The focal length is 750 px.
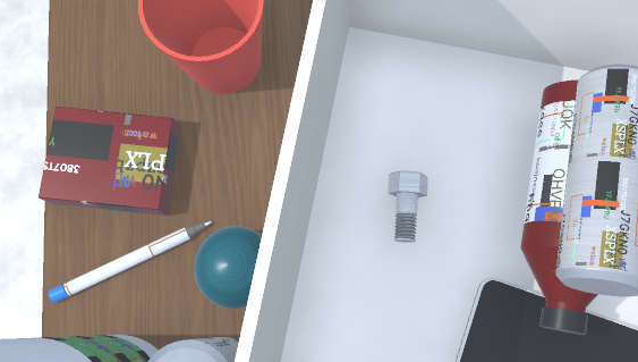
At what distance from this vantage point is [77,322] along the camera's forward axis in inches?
21.69

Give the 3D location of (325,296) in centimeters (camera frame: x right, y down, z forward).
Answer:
(0.5, 8.4, 54.7)

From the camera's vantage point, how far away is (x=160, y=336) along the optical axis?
548 mm

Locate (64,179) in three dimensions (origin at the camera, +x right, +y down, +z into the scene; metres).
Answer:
(-0.182, -0.001, 0.543)

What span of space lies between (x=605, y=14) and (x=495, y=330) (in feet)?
0.747

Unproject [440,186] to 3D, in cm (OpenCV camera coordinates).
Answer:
(9.1, 0.4, 56.0)

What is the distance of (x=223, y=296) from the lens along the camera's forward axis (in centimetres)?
50.5

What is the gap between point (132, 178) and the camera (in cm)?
54.2

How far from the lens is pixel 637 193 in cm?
42.6

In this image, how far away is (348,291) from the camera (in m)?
0.547

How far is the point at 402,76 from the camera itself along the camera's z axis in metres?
0.577

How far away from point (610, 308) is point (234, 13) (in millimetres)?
351

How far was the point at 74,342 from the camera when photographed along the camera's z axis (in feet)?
1.351

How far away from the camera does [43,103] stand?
135.5 cm
